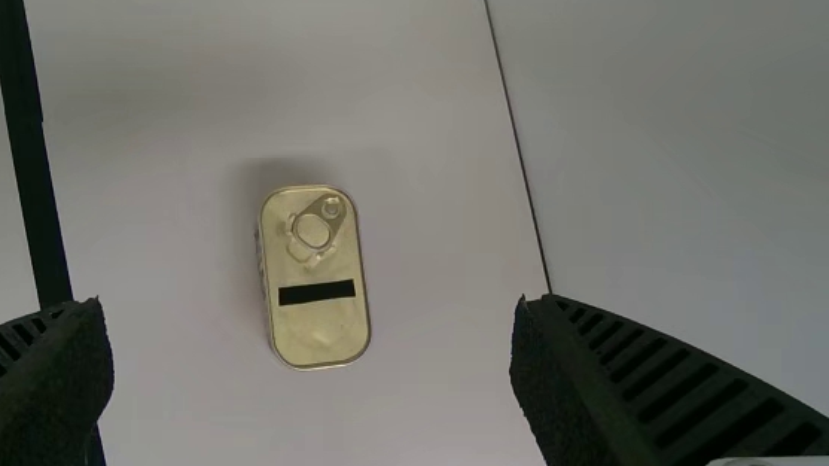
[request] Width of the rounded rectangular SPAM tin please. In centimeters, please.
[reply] around 5.7 centimeters
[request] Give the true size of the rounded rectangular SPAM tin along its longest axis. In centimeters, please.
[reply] around 10.2 centimeters
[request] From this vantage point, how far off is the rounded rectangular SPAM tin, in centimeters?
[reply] around 32.3 centimeters
